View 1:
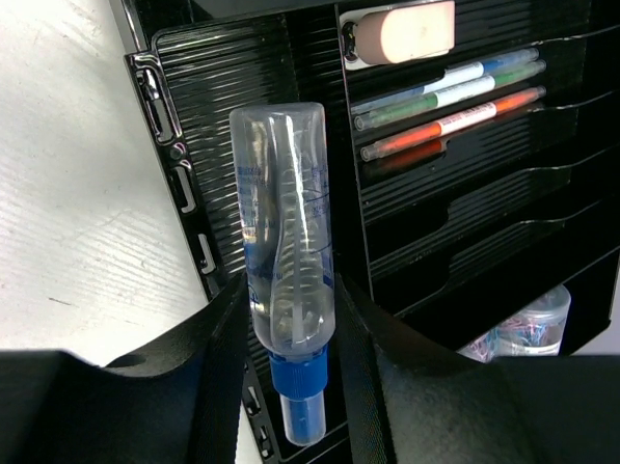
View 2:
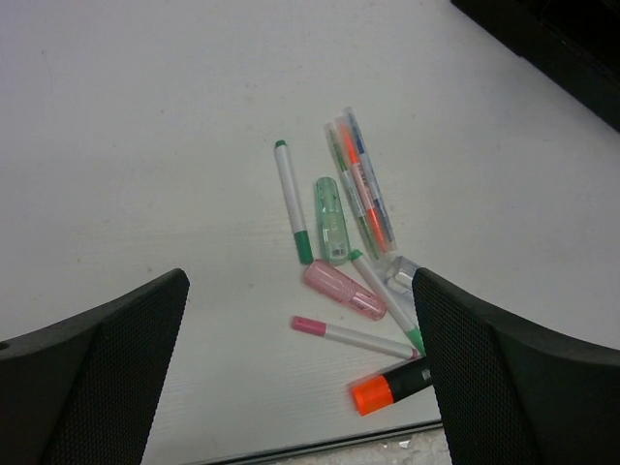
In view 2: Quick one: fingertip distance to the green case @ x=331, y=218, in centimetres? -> 21.8
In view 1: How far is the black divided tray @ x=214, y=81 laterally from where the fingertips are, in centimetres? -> left: 3.5
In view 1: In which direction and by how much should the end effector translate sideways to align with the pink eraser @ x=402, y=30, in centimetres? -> right: 4.8
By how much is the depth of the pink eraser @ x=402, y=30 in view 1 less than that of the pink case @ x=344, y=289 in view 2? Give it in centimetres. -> 17.6
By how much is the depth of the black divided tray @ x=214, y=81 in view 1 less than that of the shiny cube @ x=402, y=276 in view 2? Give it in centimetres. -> 16.9
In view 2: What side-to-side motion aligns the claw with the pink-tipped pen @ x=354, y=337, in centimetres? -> right: 4.4
